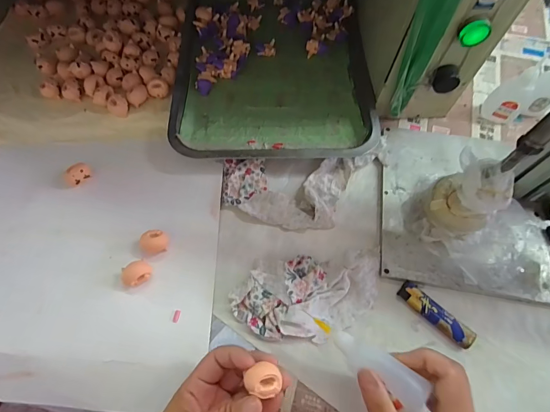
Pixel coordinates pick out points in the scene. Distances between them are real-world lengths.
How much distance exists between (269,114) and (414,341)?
313 millimetres

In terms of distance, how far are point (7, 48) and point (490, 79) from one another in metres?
0.701

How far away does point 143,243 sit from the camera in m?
0.381

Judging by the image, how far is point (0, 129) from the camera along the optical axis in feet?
1.452

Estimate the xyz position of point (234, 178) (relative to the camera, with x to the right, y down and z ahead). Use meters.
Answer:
(-0.050, -0.034, 0.423)

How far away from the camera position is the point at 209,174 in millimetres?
431

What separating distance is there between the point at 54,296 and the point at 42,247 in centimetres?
6.3

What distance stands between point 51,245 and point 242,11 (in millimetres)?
434

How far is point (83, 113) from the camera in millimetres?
453

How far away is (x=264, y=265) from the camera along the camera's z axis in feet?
1.276

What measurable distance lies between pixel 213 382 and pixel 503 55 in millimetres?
597

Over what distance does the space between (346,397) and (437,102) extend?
369 mm

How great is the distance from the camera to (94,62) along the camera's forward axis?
46.1 cm

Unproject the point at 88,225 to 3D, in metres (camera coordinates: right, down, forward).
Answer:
(-0.226, 0.023, 0.412)

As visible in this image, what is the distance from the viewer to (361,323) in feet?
1.215

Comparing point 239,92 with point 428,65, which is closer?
point 428,65

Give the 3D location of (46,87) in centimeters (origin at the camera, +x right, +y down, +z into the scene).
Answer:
(-30.6, -15.9, 44.3)

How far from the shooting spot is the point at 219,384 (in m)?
0.313

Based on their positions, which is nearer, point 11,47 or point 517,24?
point 11,47

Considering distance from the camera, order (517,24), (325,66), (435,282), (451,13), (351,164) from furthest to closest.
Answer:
(517,24)
(325,66)
(351,164)
(435,282)
(451,13)

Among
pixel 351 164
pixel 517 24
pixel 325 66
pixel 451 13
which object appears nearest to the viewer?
pixel 451 13

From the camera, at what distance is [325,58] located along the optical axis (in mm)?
505

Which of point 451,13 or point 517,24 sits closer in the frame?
point 451,13
